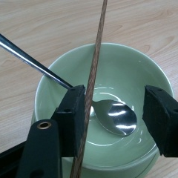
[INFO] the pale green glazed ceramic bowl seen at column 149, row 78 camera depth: 161 mm
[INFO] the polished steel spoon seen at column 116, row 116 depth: 165 mm
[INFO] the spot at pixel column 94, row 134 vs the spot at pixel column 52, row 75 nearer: The spot at pixel column 52, row 75
